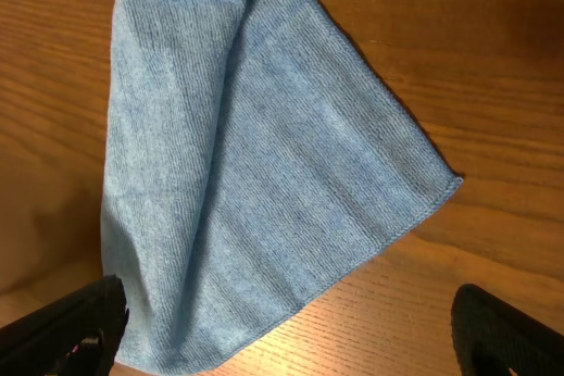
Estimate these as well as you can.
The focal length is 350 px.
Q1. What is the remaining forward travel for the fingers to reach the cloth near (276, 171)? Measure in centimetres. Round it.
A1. 14

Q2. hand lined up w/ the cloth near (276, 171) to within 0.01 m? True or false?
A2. False

